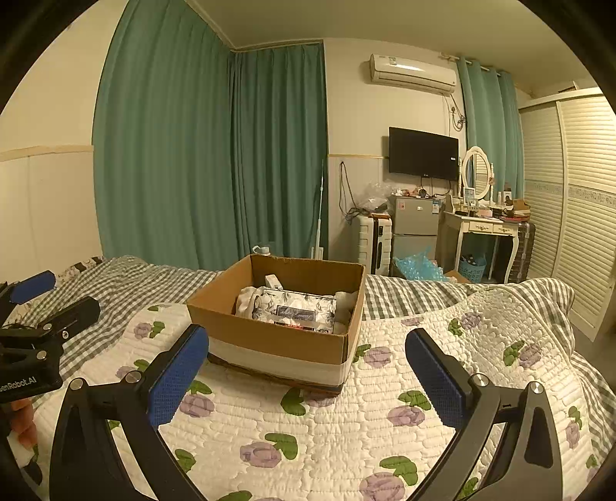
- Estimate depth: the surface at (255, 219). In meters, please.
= 2.249
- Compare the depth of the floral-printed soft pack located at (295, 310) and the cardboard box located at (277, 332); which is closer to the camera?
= cardboard box
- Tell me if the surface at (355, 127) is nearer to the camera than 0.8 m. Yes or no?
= No.
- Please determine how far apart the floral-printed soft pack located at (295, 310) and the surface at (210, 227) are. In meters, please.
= 1.657
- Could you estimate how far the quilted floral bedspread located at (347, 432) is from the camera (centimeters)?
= 22.0
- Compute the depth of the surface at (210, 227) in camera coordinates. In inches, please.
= 68.7
